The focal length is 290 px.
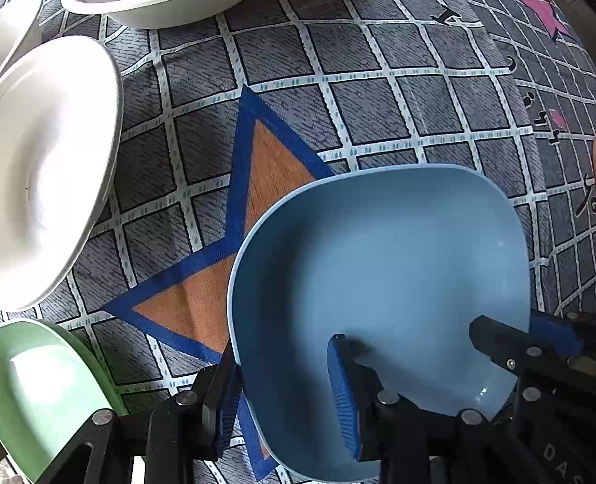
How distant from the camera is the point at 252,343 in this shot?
4.10 inches

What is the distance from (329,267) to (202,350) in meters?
0.080

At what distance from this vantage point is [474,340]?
0.113 m

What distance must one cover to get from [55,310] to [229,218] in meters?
0.130

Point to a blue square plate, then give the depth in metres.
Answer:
(381, 289), 0.120 metres

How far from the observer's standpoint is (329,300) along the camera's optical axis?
11.9cm

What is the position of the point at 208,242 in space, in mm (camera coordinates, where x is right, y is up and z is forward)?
(-44, 0, 136)

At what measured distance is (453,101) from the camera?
145 millimetres

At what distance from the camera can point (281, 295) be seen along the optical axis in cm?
11.5

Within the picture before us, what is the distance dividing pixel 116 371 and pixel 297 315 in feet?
0.385

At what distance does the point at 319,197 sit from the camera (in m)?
0.105

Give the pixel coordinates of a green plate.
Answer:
(42, 392)

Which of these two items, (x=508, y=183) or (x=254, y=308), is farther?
(x=508, y=183)

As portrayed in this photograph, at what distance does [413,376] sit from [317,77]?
0.161 metres

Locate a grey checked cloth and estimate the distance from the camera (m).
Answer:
(386, 93), 0.142 m

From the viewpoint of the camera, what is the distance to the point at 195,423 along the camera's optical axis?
6.6 cm

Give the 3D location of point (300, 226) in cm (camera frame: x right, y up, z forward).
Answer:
(0.1, 0.6, 11.0)

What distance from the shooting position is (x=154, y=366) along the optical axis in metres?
0.134
